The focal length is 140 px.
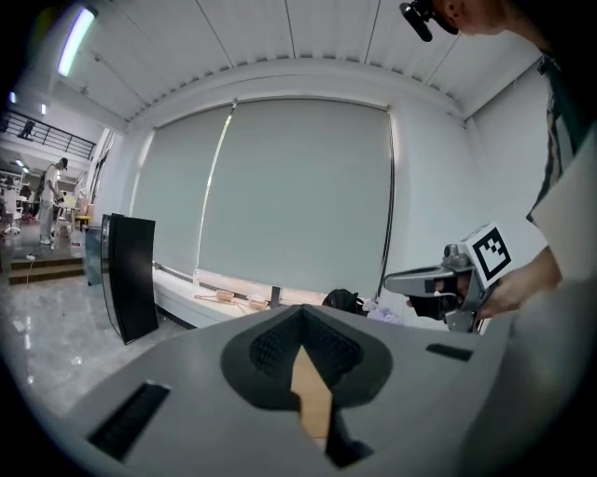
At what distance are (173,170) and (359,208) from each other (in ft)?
7.30

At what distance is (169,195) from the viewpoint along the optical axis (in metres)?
1.36

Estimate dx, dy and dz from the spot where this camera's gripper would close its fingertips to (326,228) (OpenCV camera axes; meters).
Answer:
(0.227, -0.115, 1.059)

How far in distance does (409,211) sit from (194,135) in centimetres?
249.5

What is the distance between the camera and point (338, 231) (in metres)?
1.16

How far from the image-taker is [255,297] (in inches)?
49.35

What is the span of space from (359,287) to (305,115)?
177.5cm

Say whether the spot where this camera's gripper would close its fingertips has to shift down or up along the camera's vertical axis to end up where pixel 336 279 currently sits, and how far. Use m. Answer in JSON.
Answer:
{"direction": "down", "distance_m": 0.326}

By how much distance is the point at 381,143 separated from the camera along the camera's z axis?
1125 mm

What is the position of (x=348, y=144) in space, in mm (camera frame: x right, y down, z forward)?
(475, -864, 1154)

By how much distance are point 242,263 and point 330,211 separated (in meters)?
0.92

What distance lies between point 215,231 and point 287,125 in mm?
1297

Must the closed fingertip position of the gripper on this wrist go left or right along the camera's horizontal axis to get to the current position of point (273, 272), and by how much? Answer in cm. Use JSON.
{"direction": "left", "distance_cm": 22.0}

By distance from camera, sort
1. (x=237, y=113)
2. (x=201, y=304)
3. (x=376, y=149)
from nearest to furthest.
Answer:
(x=201, y=304) < (x=376, y=149) < (x=237, y=113)

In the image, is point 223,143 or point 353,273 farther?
point 223,143

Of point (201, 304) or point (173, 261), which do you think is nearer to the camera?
point (201, 304)

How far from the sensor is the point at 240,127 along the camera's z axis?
1269 mm

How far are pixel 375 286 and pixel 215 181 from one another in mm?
1860

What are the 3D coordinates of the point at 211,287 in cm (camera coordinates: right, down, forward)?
(-94.9, 56.6, 134.8)

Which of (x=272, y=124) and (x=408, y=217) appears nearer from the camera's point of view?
(x=408, y=217)

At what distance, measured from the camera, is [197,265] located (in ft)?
4.18

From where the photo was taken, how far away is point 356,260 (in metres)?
1.15

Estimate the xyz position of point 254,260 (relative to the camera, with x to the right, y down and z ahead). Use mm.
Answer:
(-391, 219, 1213)

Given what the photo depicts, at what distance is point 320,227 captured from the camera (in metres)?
1.17

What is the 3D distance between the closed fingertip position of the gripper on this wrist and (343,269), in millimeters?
1135

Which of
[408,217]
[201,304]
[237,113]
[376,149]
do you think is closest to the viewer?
[408,217]

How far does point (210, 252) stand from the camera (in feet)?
4.14
